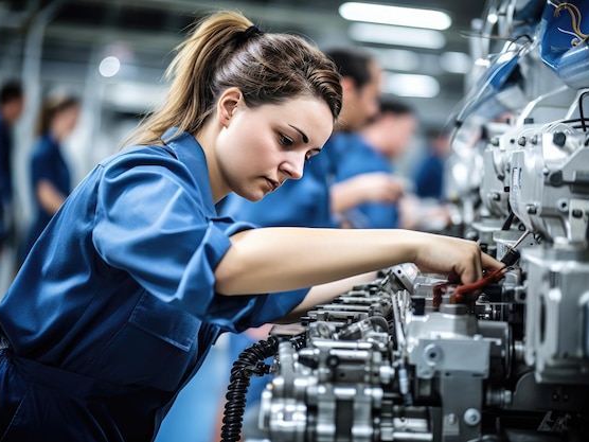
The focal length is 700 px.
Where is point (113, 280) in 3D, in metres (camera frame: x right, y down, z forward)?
(-0.37, 0.12, 1.46)

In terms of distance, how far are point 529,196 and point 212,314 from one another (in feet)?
2.16

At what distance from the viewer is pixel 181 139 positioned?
1585mm

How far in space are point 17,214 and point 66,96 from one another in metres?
1.30

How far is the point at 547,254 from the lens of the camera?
114 cm

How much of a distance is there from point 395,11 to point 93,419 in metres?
6.55

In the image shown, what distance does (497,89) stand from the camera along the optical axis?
232 cm

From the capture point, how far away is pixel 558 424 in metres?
1.35

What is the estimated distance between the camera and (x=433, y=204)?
21.1 ft

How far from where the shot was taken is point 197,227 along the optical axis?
1.22 metres

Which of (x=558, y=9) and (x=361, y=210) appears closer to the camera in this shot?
(x=558, y=9)

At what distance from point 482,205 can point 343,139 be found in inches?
86.9

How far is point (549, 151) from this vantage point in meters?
1.30

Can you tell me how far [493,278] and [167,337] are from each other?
67 centimetres

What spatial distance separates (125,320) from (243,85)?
57 cm

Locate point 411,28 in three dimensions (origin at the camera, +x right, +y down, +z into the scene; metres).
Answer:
(1.33, -2.18, 7.94)

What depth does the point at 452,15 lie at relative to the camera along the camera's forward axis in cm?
771

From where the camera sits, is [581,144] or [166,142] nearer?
[581,144]

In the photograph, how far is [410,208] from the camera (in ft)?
18.9

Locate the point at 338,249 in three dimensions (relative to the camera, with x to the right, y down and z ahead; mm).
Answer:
(80, 52, 1273)

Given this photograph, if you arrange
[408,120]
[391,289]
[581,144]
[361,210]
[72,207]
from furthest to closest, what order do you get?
[408,120] > [361,210] > [391,289] > [72,207] > [581,144]

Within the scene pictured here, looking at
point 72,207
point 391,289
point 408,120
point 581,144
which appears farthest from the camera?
point 408,120
